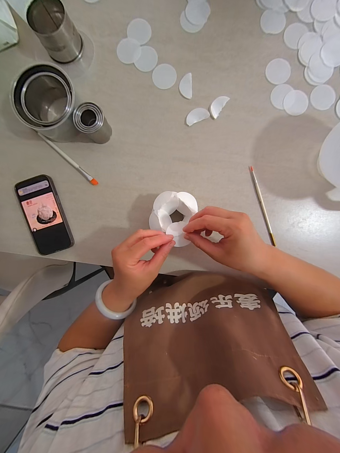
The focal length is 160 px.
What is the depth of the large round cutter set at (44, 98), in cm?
31.4
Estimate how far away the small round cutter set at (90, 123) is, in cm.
31.9
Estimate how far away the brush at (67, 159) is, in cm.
34.6
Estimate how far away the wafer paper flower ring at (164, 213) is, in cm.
29.8
